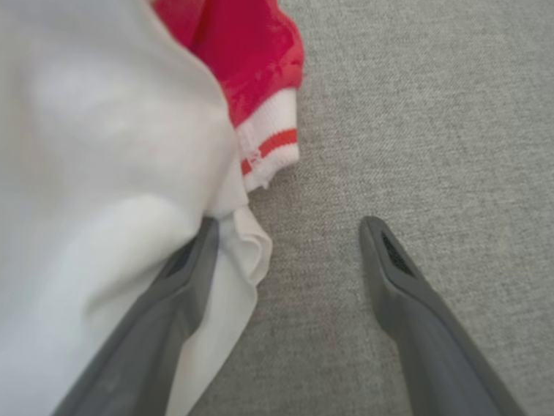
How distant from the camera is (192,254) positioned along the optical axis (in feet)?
0.30

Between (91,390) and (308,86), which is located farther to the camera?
(308,86)

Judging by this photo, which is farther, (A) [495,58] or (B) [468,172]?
(A) [495,58]

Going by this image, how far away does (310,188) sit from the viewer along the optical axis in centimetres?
10.9

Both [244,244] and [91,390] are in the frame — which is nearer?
[91,390]

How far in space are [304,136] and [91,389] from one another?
0.09 metres

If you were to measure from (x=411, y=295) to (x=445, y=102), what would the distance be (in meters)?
0.08

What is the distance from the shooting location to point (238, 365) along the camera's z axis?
0.09 metres

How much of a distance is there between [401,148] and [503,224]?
0.04 meters

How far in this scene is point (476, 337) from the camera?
0.09 meters

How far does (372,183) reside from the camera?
0.11 m

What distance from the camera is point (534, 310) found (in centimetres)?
9.3

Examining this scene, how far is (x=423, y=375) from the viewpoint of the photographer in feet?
0.21

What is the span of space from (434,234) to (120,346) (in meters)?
0.09

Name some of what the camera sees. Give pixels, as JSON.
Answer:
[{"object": "white sleeve", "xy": [37, 184]}]

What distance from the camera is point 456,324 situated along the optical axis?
70 millimetres

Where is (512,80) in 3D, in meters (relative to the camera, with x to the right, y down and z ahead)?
(0.087, -0.047, 0.125)

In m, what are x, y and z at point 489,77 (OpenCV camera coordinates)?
(0.078, -0.048, 0.126)
